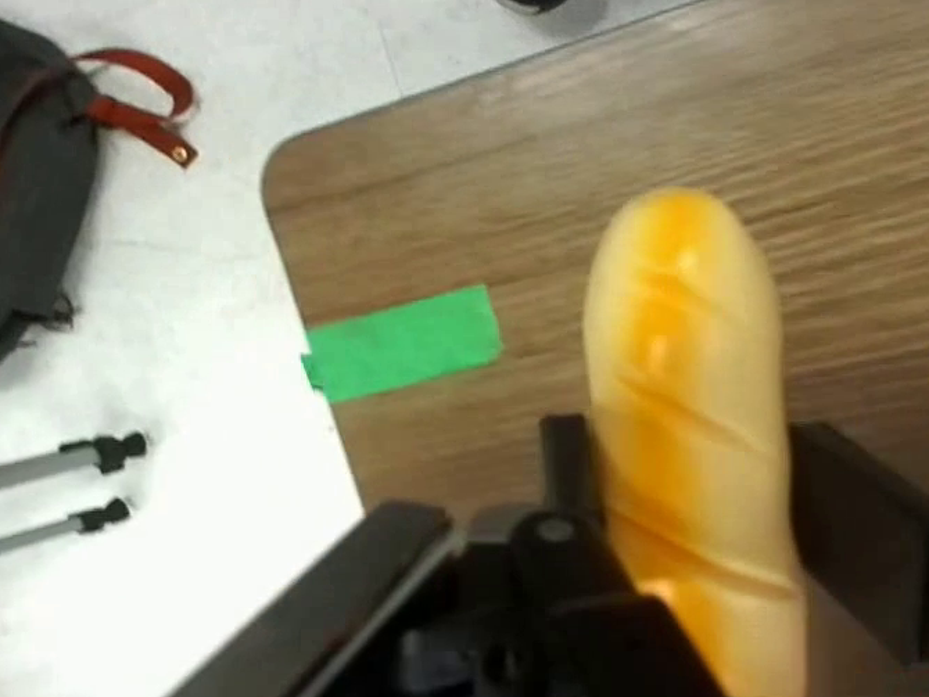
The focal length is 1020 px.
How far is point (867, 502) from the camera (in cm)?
14.1
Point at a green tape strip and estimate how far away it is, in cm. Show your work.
Position in the image: (395, 348)
Opposite edges: (306, 371), (495, 321)
Apparent size = √((495 - 306)² + (371 - 321)²) = 196 px
Real size ≈ 6.2 cm
Distance from the camera = focal length × real size / apparent size = 1020 × 6.2 / 196 = 32.3 cm
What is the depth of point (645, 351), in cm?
15.9
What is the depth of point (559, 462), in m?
0.15
